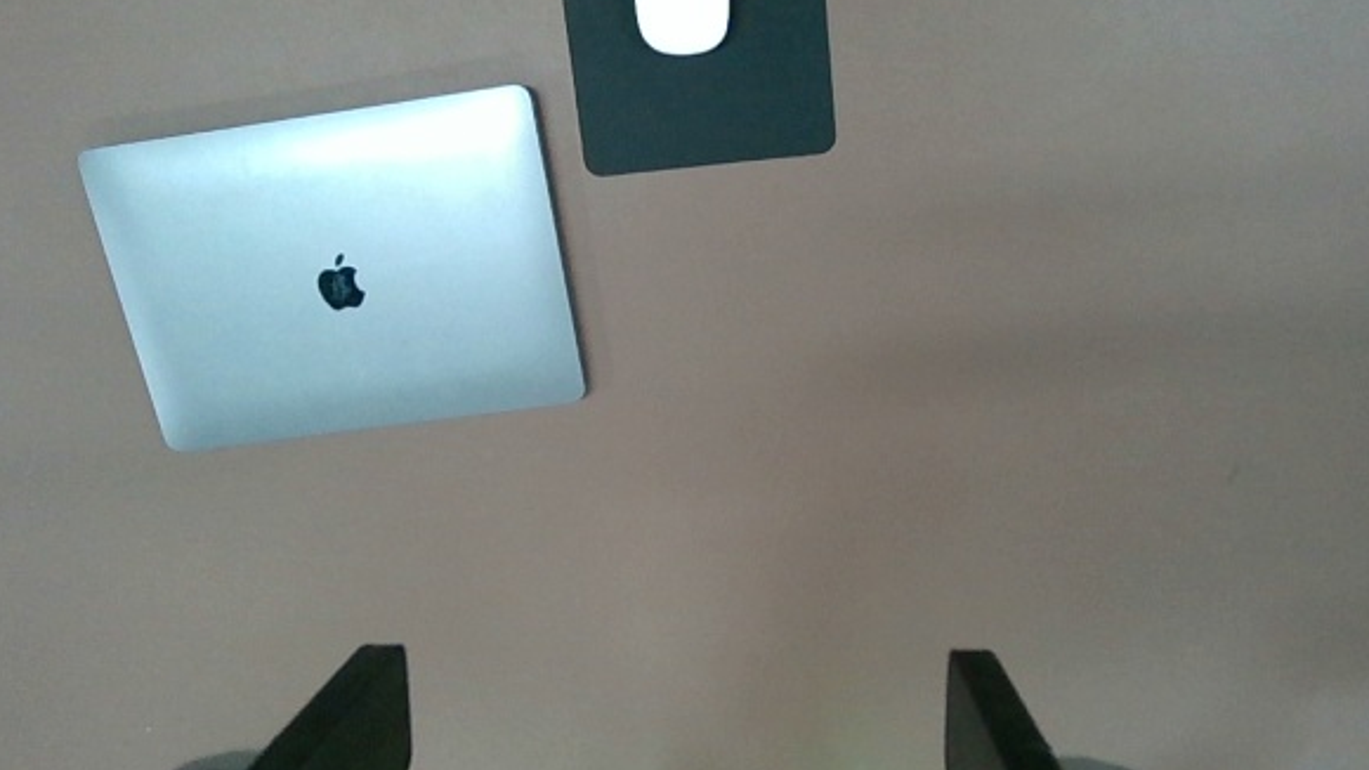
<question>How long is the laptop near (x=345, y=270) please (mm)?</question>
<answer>304 mm</answer>
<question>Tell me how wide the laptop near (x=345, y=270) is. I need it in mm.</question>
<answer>213 mm</answer>
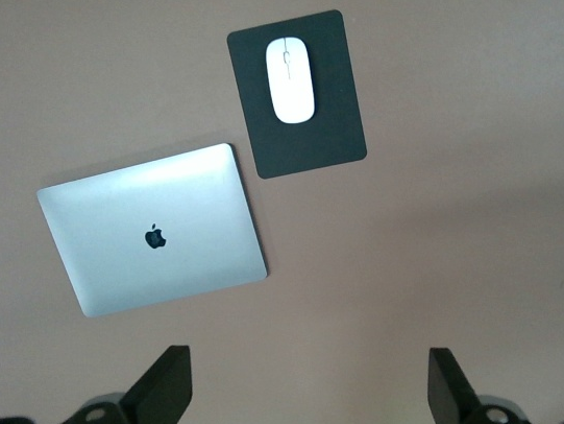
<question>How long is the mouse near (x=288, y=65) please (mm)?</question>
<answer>117 mm</answer>
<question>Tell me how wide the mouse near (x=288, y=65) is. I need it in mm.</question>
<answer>57 mm</answer>
